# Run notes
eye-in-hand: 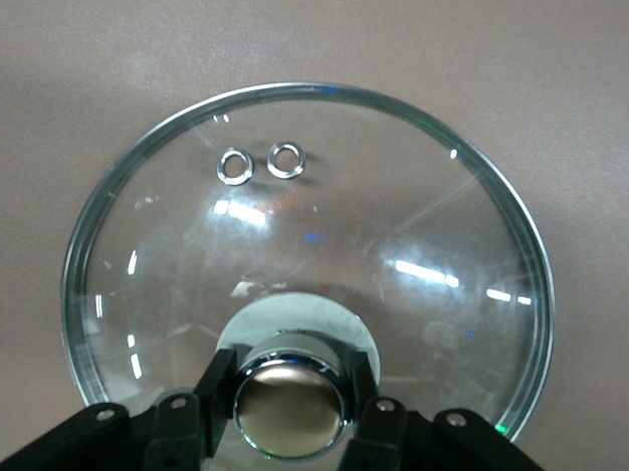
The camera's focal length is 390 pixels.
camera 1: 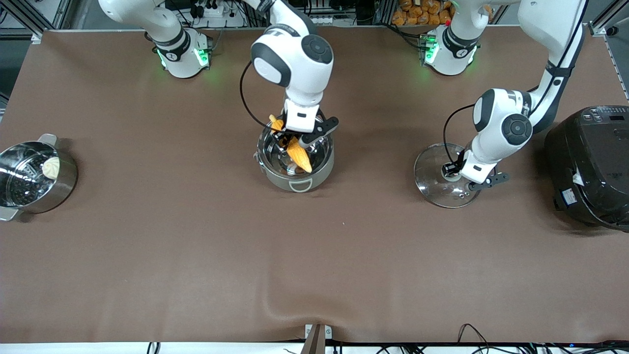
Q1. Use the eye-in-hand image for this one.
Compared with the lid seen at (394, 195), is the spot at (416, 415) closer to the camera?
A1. Yes.

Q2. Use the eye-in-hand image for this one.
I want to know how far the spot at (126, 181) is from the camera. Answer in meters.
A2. I'd say 0.189 m.

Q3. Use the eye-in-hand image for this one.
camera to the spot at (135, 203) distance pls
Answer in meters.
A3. Roughly 0.192 m.

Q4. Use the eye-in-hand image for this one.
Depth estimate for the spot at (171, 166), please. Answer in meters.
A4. Roughly 0.187 m from the viewpoint.

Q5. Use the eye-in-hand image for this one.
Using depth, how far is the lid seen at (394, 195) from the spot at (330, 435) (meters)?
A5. Close to 0.108 m.

